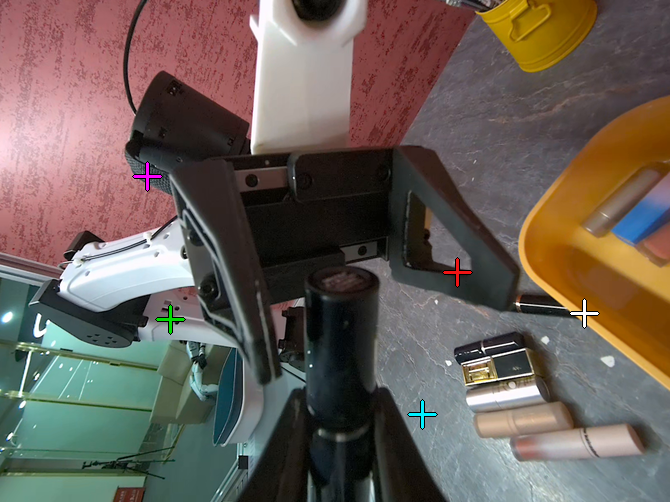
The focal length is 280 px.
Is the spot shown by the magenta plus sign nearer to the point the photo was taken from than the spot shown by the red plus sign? No
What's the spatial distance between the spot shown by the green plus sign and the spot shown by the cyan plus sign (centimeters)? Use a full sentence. A straight line from the spot shown by the green plus sign to the spot shown by the cyan plus sign would be 35.2cm long.
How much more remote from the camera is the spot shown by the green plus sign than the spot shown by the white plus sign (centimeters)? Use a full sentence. Depth-wise, the spot shown by the green plus sign exceeds the spot shown by the white plus sign by 16.9cm.
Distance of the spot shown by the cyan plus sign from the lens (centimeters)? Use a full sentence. The camera is separated from the spot shown by the cyan plus sign by 37.3cm.
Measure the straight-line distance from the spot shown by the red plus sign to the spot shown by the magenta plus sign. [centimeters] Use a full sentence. Between the spot shown by the red plus sign and the spot shown by the magenta plus sign, the distance is 21.1cm.
